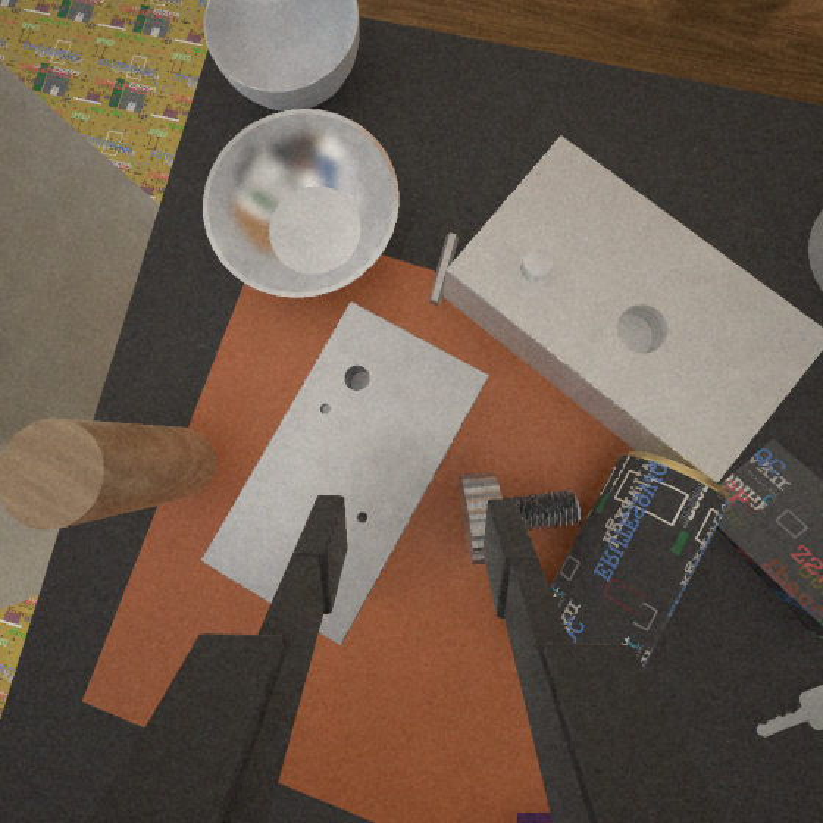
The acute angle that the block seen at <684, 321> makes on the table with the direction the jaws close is 39 degrees.
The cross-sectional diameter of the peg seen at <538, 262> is 0.015 m.
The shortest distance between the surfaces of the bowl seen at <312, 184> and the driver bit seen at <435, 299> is 0.037 m.
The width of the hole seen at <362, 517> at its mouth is 0.005 m.
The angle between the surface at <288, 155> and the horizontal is 51 degrees.
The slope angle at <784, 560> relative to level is 12 degrees.
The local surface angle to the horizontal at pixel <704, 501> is 9 degrees.
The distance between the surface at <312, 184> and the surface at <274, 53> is 0.101 m.
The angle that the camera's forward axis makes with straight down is 5 degrees.
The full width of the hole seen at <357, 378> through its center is 0.012 m.
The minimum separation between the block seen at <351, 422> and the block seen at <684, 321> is 0.035 m.
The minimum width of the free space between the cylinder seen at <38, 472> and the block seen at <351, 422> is 0.041 m.
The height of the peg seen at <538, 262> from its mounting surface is 0.007 m.
